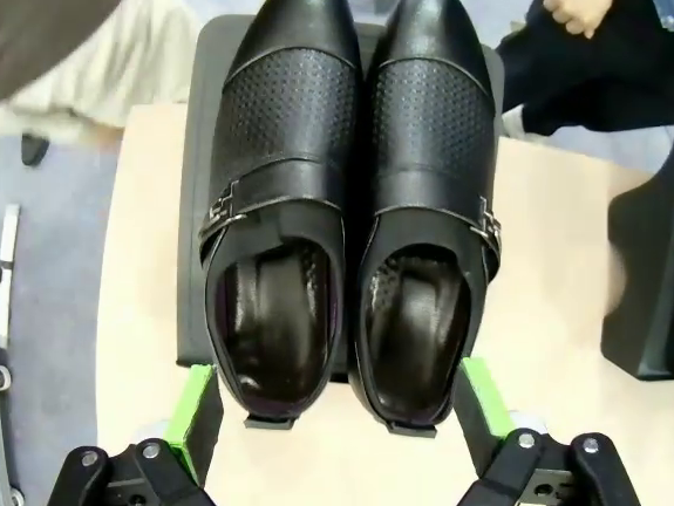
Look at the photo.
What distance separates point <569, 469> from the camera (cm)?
Around 8.6 cm.
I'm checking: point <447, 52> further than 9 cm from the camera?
yep
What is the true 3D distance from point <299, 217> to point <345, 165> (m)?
Close to 0.039 m.
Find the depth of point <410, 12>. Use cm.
Estimated at 22.2 cm.
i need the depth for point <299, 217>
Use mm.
Close to 191 mm.
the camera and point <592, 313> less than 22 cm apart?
nope
